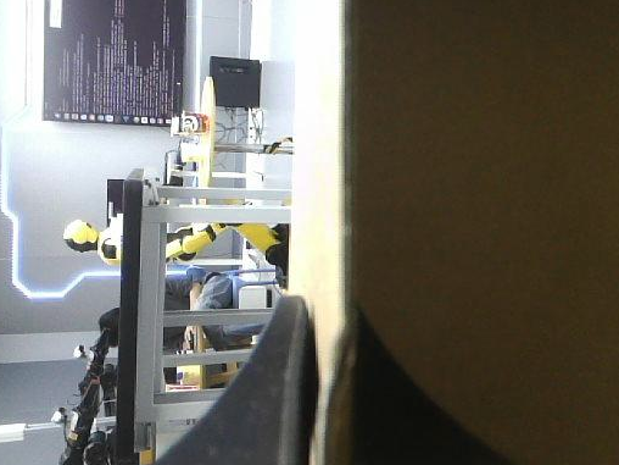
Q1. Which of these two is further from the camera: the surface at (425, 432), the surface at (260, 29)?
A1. surface at (260, 29)

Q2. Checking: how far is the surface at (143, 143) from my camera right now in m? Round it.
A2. 3.9

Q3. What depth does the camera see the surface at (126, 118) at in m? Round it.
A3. 3.8

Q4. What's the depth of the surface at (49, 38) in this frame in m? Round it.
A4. 3.6

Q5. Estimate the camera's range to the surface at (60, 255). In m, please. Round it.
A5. 3.9

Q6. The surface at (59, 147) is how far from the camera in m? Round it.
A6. 3.8

